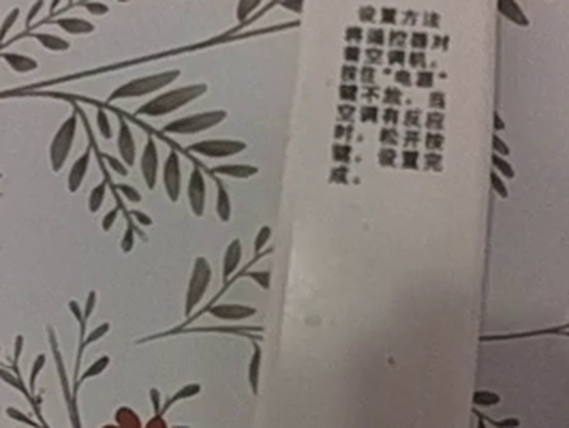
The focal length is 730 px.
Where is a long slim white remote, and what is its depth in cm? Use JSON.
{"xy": [371, 272], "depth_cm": 9.5}
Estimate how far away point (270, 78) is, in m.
0.126
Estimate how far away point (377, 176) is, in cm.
9.7
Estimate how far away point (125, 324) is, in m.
0.122
